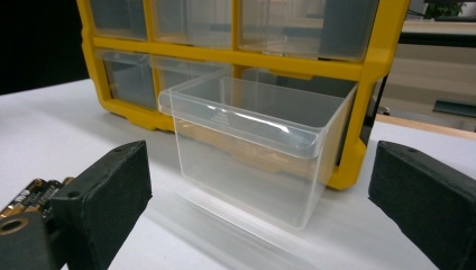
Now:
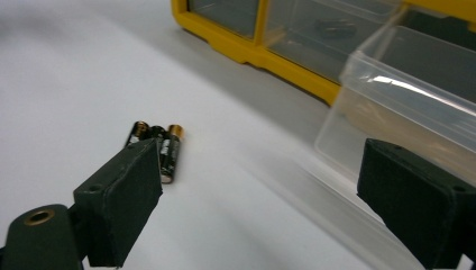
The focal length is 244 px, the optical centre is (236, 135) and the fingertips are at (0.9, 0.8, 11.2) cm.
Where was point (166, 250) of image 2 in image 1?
out of view
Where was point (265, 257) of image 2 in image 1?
out of view
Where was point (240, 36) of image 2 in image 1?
[151, 110]
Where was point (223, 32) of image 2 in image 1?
[137, 108]
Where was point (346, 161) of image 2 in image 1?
[214, 183]
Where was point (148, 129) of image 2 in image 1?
[43, 184]
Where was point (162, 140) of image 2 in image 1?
[53, 189]
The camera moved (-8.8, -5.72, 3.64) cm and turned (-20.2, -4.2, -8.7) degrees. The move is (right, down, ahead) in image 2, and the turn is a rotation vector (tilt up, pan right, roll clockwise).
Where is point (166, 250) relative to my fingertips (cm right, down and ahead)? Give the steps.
Same point in image 1: out of view, so can't triangulate
Estimated depth ~ 14.8 cm
Right of the camera = (x - centre x) * depth / focal length = (166 - 236) * 14.8 / 244 = -4.2 cm
Down from the camera = (y - centre y) * depth / focal length = (250 - 135) * 14.8 / 244 = 7.0 cm
From the fingertips = (right, down, depth) - fingertips = (-4.2, 7.0, 14.8) - (0.9, 0.8, 11.2) = (-5.1, 6.2, 3.6) cm
Would the fingertips close on that exact spot? no
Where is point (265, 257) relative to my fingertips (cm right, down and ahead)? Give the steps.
Same point in image 1: out of view, so can't triangulate
Estimated depth ~ 15.0 cm
Right of the camera = (x - centre x) * depth / focal length = (265 - 236) * 15.0 / 244 = 1.8 cm
Down from the camera = (y - centre y) * depth / focal length = (257 - 135) * 15.0 / 244 = 7.5 cm
From the fingertips = (right, down, depth) - fingertips = (1.8, 7.5, 15.0) - (0.9, 0.8, 11.2) = (0.9, 6.7, 3.8) cm
Would the fingertips close on that exact spot? no
